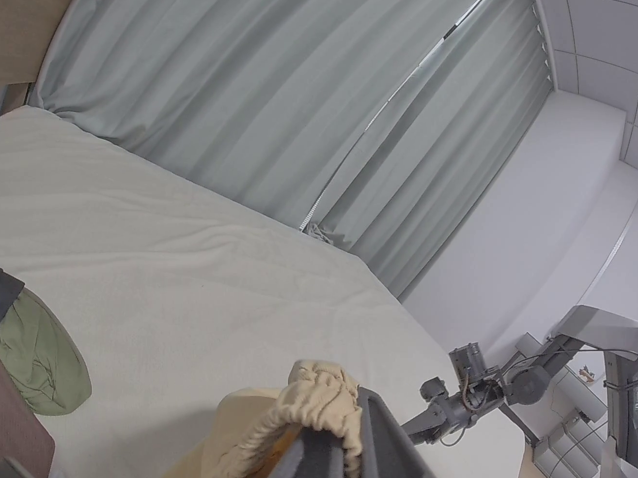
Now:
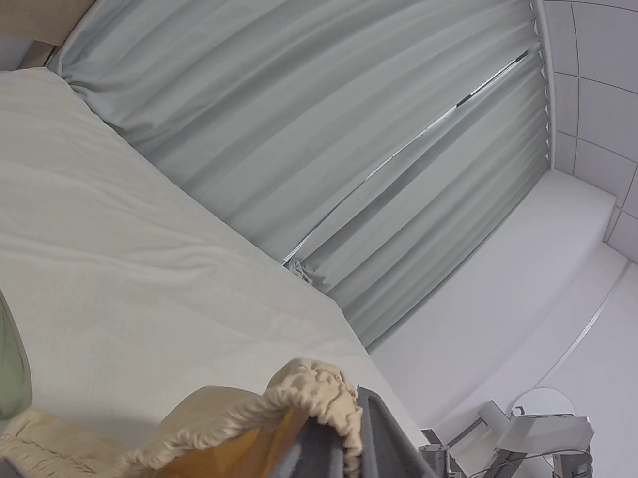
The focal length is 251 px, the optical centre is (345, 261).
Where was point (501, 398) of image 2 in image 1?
[537, 330]
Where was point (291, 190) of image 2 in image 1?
[293, 156]
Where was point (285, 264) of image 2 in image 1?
[303, 230]
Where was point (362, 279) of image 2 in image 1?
[381, 231]
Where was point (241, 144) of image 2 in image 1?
[234, 122]
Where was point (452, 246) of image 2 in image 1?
[465, 183]
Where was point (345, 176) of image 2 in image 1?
[344, 131]
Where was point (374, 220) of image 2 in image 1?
[381, 169]
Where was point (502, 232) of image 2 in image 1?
[515, 161]
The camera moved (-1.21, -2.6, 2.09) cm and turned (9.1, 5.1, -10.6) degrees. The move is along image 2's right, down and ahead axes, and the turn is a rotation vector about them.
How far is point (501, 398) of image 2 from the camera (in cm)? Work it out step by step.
Same point in image 1: (537, 330)
Lens distortion: too large to triangulate
Estimated depth ≈ 203.3 cm
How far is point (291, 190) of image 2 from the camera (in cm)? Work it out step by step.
Same point in image 1: (293, 156)
Lens distortion: small
Without the rotation = (293, 156) rotated by (-9.1, -5.1, 10.6) degrees = (289, 189)
Parallax in x = 289 - 291 = -2 px, too small to triangulate
Estimated depth ≈ 118.6 cm
